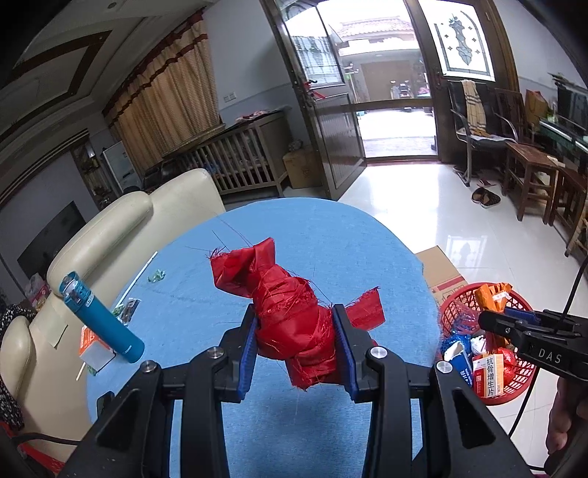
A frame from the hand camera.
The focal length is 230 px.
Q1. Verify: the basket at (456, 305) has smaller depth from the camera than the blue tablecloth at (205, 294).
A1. Yes

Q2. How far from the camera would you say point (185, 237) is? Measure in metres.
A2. 0.753 metres

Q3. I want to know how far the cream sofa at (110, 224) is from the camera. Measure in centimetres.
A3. 58.3 centimetres

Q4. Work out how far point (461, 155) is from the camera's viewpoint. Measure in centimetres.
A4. 176.7 centimetres

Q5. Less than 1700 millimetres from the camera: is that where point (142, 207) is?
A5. Yes

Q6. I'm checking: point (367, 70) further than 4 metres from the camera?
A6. No

